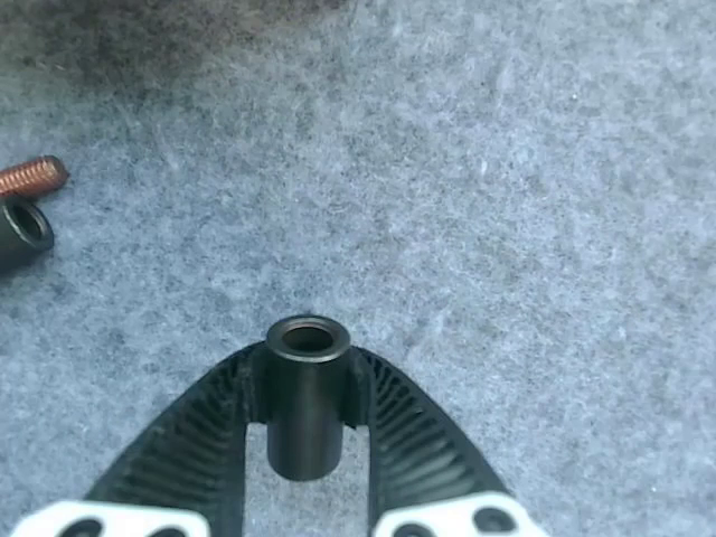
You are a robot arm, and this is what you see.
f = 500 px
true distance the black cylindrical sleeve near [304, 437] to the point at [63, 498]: 9 centimetres
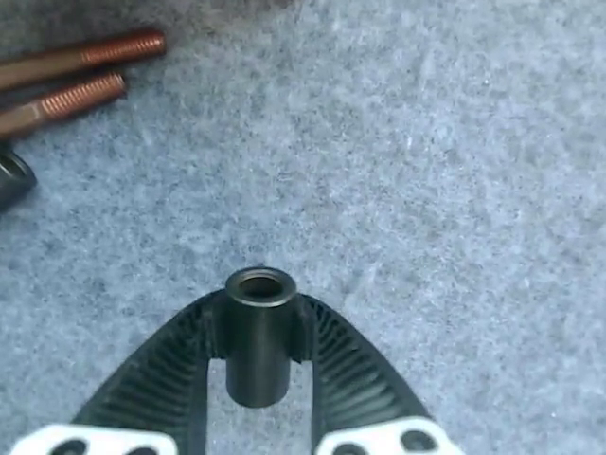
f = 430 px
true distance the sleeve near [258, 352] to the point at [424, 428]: 5 centimetres
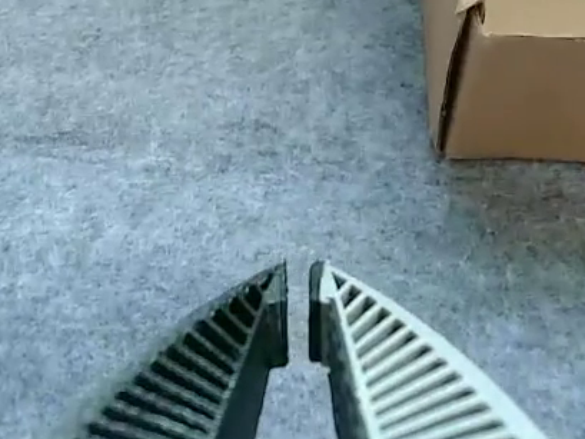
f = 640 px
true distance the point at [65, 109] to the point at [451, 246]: 14 centimetres
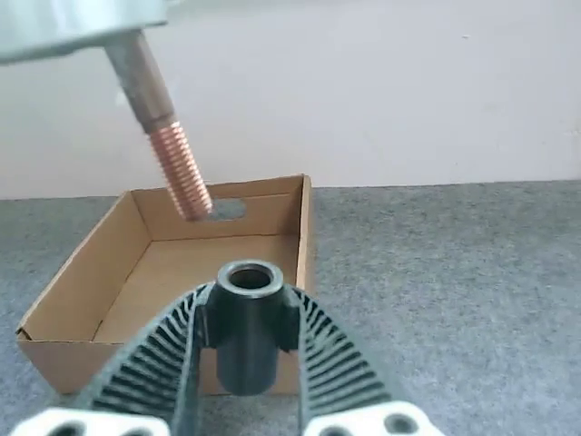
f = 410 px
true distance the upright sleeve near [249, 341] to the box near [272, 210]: 29 centimetres
